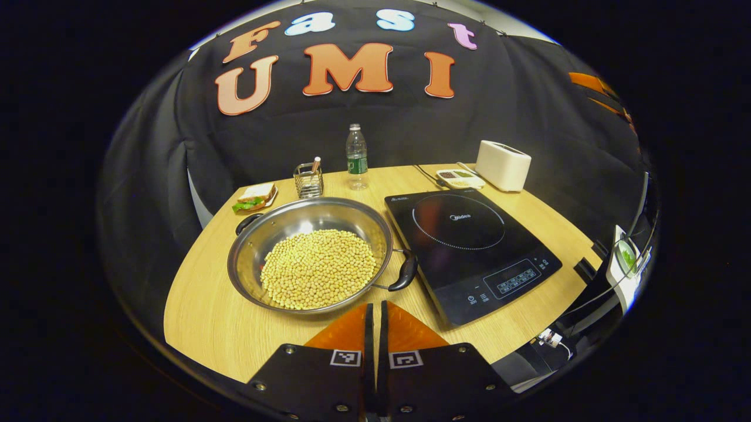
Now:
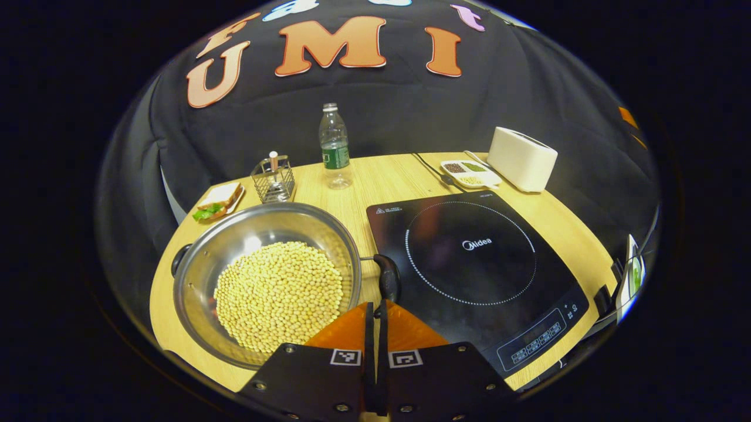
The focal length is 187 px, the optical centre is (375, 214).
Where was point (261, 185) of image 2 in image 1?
[300, 183]
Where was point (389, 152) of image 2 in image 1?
[394, 164]
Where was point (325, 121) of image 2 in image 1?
[351, 137]
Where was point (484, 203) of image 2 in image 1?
[467, 195]
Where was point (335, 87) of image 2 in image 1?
[351, 108]
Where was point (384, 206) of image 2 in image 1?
[396, 196]
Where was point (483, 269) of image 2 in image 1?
[465, 231]
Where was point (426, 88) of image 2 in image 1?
[425, 110]
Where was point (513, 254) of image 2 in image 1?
[486, 224]
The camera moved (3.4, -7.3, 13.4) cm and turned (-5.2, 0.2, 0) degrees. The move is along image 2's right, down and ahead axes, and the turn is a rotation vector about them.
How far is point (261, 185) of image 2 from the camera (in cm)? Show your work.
Same point in image 1: (300, 183)
Lens distortion: too large to triangulate
Depth: about 36.5 cm
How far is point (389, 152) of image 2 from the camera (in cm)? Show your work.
Same point in image 1: (394, 164)
Lens distortion: too large to triangulate
Depth: about 67.7 cm
